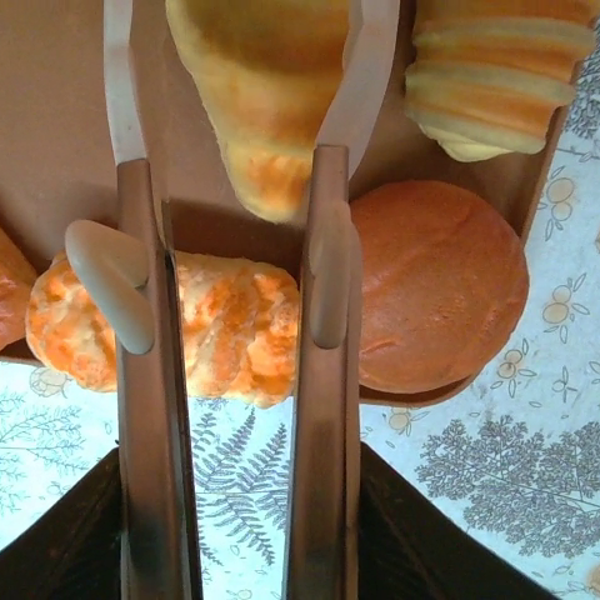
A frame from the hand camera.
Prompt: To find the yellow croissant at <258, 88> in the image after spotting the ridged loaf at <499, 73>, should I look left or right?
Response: Left

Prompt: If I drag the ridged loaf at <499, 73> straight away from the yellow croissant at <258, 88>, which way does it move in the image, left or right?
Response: Right

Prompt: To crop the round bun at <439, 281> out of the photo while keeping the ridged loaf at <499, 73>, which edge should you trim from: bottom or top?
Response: Bottom

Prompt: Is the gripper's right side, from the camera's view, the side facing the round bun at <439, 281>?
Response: Yes

